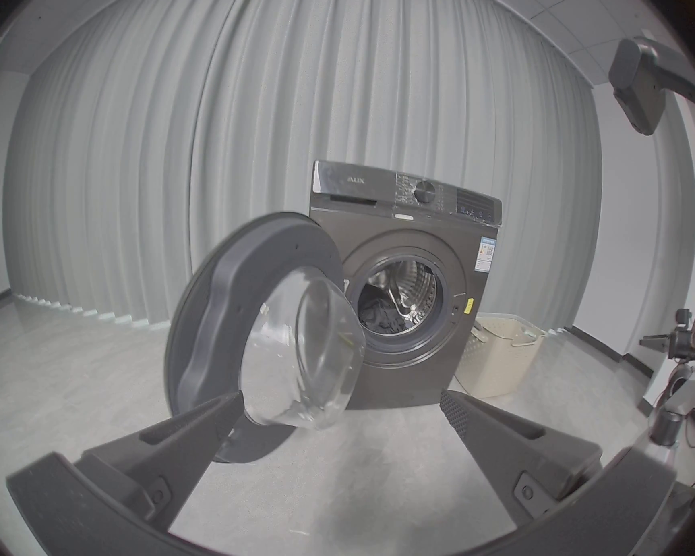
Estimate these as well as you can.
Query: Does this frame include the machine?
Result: yep
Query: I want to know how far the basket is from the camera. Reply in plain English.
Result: I'd estimate 75.1 cm.
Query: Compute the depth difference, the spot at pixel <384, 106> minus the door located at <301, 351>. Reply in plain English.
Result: Around 64.6 cm, I think.
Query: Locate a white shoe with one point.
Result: I can't answer that: there isn't a white shoe in the photo.
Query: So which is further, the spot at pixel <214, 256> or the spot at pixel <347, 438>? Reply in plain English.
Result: Farther: the spot at pixel <347, 438>
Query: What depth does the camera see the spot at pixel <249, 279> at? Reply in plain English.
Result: Somewhere near 22.1 cm.
